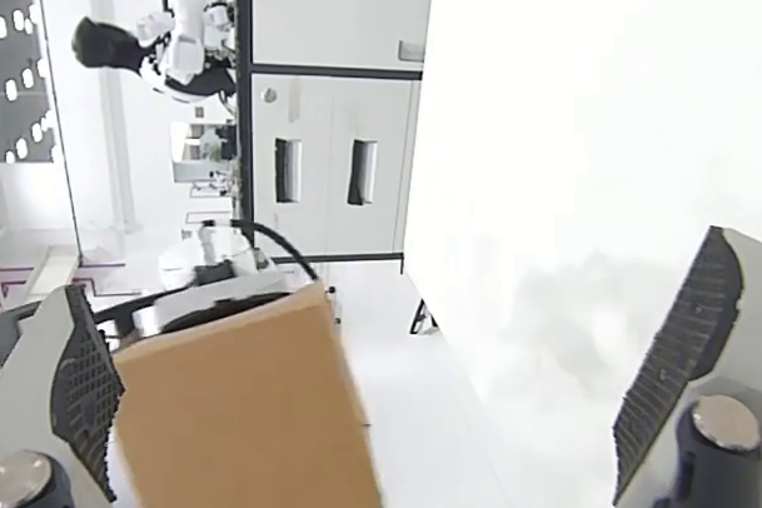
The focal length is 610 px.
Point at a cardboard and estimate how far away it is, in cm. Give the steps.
Pixel: (242, 432)
Opposite edges: (128, 468), (357, 393)
Size in pixels = sqrt((357 - 128)^2 + (468 - 393)^2) = 241 px
Real size ≈ 8.2 cm
Depth = focal length * real size / size in pixels = 610 * 8.2 / 241 = 20.8 cm
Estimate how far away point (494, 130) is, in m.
0.553
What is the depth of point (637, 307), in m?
0.366
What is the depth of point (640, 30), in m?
0.355
